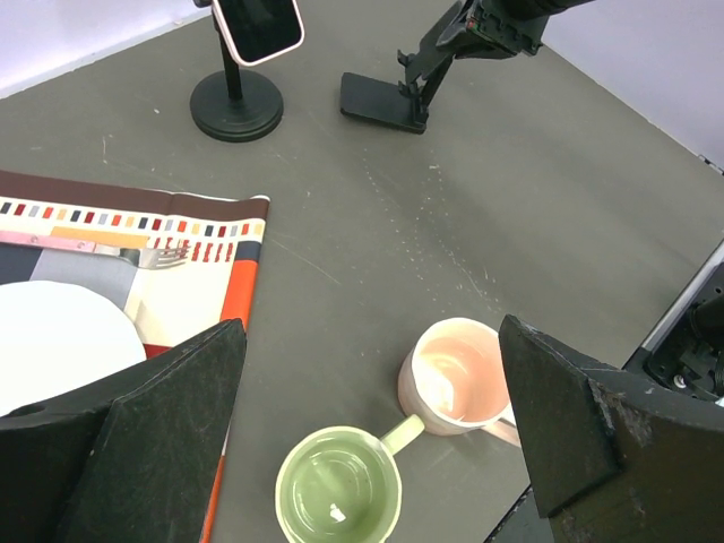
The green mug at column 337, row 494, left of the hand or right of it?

left

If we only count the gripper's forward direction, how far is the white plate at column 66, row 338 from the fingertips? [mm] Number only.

122

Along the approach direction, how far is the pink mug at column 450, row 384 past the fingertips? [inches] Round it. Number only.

4

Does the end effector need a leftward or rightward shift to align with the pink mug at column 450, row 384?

right

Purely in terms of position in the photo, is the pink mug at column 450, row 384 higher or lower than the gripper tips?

lower

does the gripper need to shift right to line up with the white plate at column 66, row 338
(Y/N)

N

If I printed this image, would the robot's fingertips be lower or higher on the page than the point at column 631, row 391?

higher

